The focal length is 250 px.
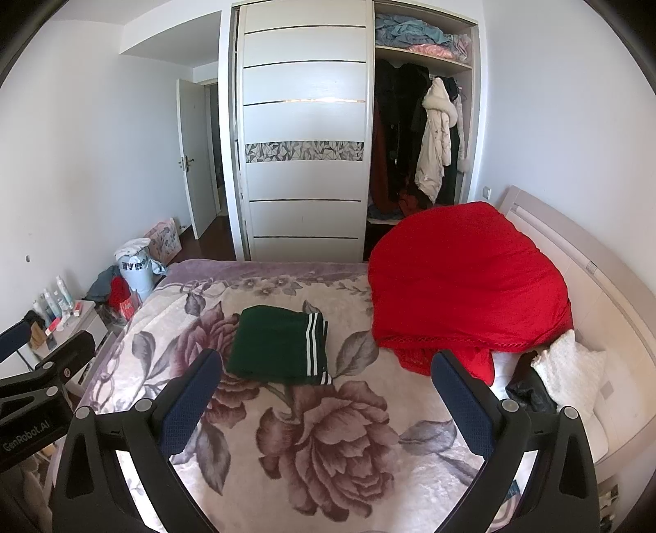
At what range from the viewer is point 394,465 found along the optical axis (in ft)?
2.011

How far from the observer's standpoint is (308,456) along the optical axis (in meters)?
0.649

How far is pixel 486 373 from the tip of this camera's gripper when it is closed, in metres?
0.923

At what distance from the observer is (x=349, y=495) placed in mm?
539

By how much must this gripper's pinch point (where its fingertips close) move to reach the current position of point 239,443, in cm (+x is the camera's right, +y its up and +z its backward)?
(-27.5, -49.1, -53.3)

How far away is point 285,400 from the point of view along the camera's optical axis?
0.817 metres

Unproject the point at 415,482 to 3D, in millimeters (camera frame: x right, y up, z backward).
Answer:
(277, -620, -554)

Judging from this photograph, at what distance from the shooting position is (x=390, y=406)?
795 millimetres

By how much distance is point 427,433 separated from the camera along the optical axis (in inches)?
27.28

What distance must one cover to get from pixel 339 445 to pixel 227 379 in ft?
1.575

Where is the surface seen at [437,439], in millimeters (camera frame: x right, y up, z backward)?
(375, -535, -669)

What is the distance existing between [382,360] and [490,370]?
442 mm

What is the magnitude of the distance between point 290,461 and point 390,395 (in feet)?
1.381

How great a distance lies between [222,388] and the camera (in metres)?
0.831

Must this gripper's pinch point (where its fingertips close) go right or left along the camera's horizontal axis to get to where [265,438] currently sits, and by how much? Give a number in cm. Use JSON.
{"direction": "left", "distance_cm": 19.2}

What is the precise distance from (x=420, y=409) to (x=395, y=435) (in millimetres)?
140

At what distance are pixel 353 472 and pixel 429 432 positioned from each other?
0.289m

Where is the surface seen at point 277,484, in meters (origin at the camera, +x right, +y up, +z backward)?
(-0.139, -0.603, -0.562)

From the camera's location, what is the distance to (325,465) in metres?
0.624

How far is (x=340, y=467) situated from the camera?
2.034 ft

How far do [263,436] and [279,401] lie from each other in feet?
0.475
